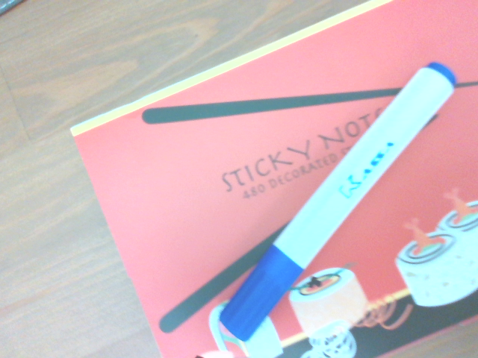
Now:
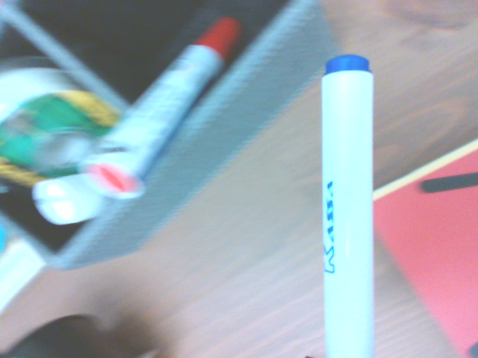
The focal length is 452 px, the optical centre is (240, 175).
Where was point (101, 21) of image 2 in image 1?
out of view
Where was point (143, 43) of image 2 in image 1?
out of view
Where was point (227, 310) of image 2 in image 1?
out of view
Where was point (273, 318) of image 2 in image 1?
out of view
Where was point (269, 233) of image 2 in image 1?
out of view
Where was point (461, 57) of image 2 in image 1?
out of view
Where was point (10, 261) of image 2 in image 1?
out of view
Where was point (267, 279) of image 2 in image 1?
out of view
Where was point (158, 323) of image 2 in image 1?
out of view
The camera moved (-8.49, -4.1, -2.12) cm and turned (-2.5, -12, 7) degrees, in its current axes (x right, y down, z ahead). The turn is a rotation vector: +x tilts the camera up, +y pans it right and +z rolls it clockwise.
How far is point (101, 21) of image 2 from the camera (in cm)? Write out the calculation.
In image 1: out of view, so can't triangulate
Depth ≈ 20.5 cm
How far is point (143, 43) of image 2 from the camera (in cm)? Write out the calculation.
In image 1: out of view, so can't triangulate
Depth ≈ 23.8 cm
